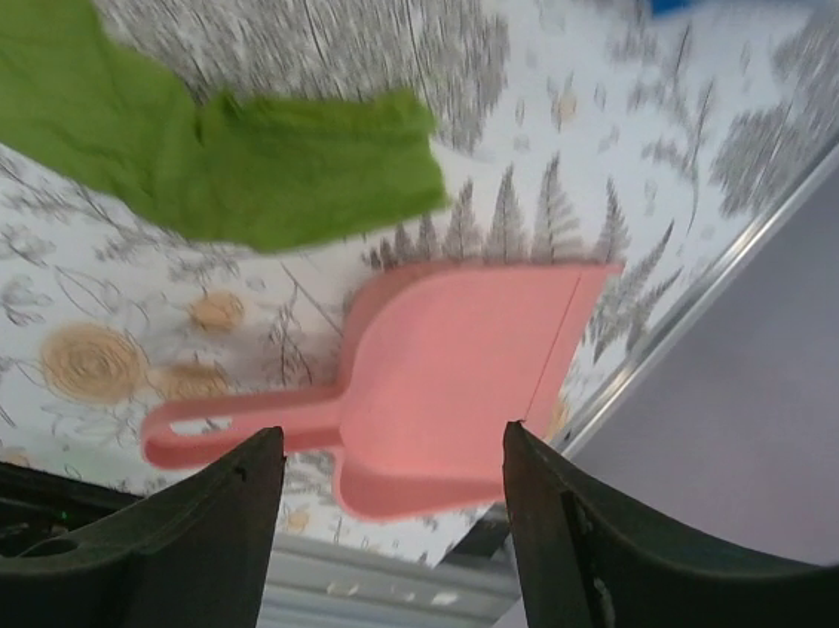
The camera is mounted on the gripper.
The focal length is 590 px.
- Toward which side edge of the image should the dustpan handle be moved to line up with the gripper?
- right
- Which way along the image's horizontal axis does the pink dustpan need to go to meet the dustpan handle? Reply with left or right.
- left
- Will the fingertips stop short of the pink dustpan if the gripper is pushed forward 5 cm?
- yep
